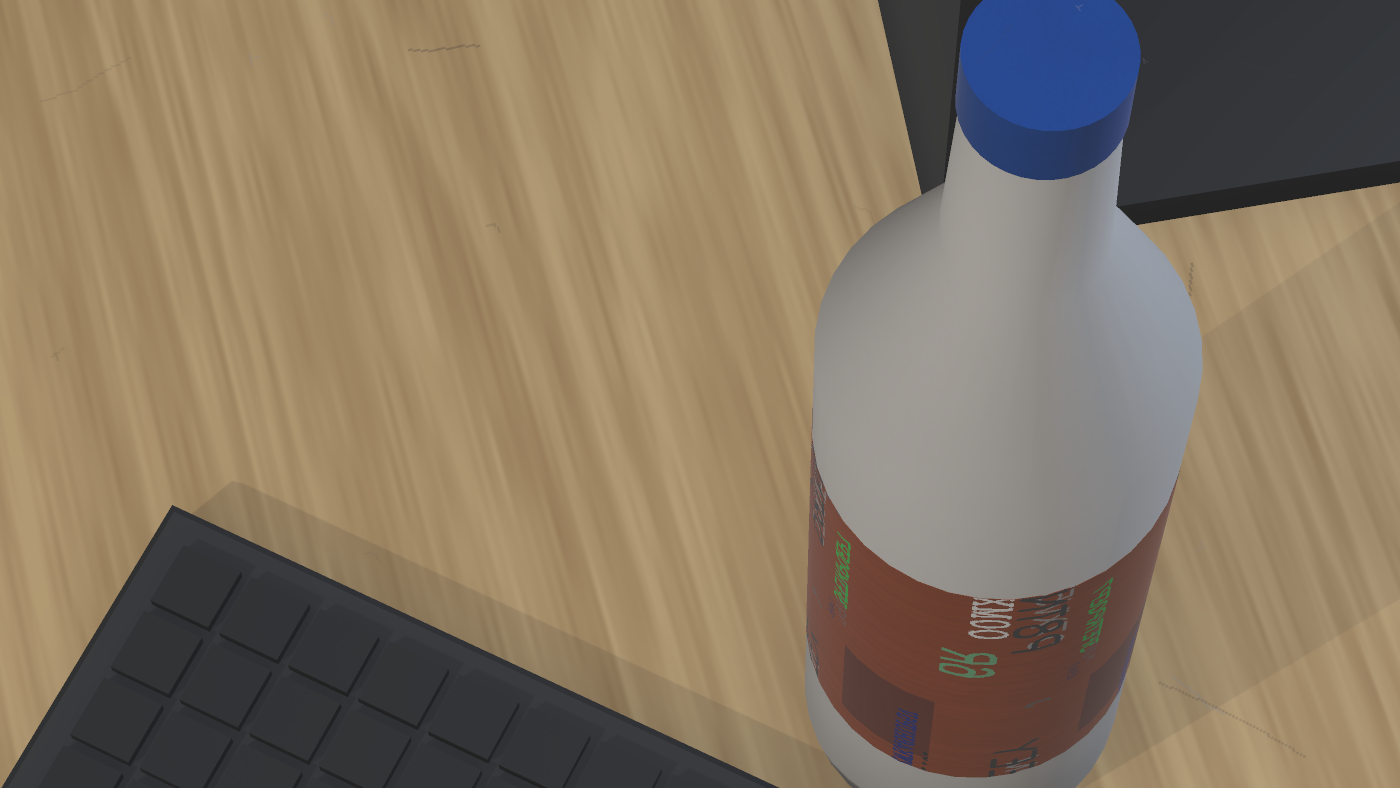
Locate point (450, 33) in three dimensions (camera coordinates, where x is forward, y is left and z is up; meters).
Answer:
(0.949, 0.066, 0.095)

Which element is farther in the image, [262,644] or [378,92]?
[378,92]

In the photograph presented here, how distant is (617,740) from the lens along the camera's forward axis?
0.85 metres

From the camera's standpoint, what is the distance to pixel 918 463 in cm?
68.1

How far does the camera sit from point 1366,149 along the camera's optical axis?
36.06 inches

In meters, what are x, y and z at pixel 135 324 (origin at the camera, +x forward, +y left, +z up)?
(0.914, 0.144, 0.018)

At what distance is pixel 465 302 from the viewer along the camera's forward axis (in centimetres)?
91.5

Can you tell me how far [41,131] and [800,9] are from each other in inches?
7.96

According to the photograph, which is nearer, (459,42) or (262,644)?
(262,644)

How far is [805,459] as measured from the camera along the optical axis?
0.90 m

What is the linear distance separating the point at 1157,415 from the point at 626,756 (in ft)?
0.69

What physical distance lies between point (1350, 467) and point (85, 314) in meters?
0.32

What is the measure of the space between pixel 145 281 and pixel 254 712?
5.06 inches

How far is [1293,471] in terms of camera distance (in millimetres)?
892

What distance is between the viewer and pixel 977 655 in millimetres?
747

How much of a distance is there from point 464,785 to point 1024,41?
1.011 ft

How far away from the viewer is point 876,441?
68.5 centimetres

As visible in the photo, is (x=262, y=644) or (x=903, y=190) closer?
(x=262, y=644)

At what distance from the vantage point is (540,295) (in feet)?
3.00

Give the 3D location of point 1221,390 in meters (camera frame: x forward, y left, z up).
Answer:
(0.902, -0.131, 0.001)
